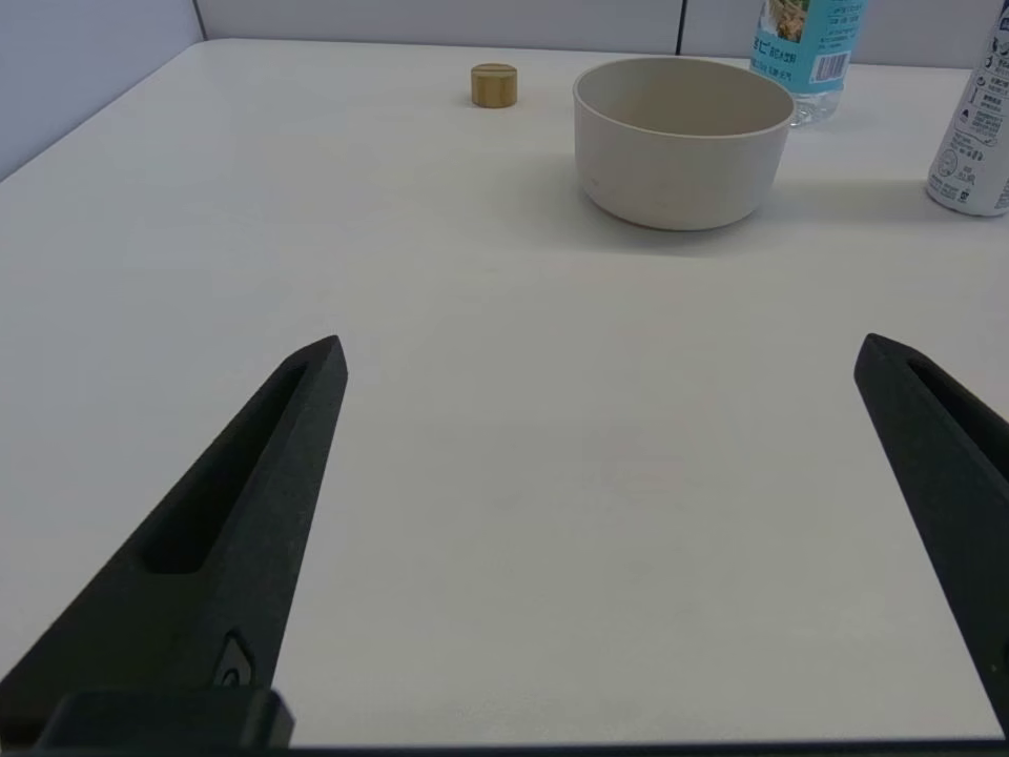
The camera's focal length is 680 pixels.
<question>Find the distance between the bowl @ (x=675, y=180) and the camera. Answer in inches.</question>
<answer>Approximately 12.7 inches.</answer>
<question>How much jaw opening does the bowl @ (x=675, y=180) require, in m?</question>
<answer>My estimate is 0.103 meters.</answer>
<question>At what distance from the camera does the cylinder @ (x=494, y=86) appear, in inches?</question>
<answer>I'd say 18.2 inches.</answer>
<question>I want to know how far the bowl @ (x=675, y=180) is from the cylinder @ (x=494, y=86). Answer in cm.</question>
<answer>About 20.0 centimeters, straight-line.</answer>
